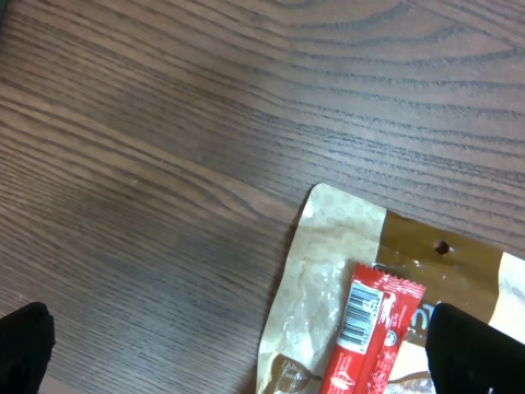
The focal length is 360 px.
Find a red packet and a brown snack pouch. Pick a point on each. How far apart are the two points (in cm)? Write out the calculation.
Red packet: at (383, 296), depth: about 17.2 cm
Brown snack pouch: at (476, 278), depth: about 18.9 cm
Difference across the image: about 5.8 cm
Depth difference = 18.9 - 17.2 = 1.7 cm
Total distance = sqrt(difference across the image^2 + depth difference^2) = sqrt(5.8^2 + 1.7^2) = 6.0 cm
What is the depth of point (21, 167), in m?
0.207
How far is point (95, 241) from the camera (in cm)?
21.0
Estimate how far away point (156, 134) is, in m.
0.201
